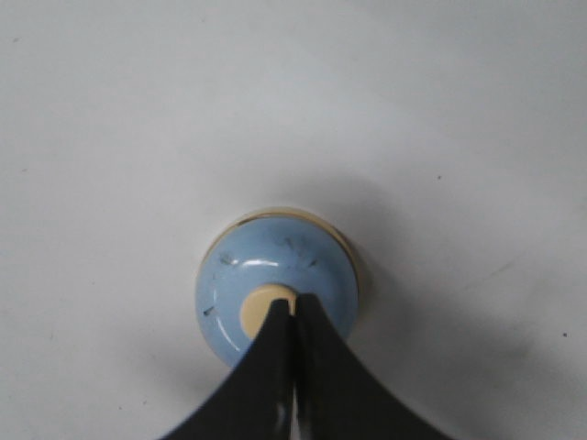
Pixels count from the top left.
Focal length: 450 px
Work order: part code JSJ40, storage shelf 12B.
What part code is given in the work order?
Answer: JSJ40
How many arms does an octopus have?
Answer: Eight arms
In the actual world, the bell located at (275, 266) is how far from the surface at (57, 63) in metres? Digits only.
Answer: 0.120
How much distance lies between the surface at (558, 242) and the surface at (290, 144), point to point in metres? Digits only.
Answer: 0.113
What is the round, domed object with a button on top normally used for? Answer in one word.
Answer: Ringing
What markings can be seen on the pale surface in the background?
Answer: It has small dark specks scattered across it.
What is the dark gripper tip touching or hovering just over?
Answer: The blue domed bell
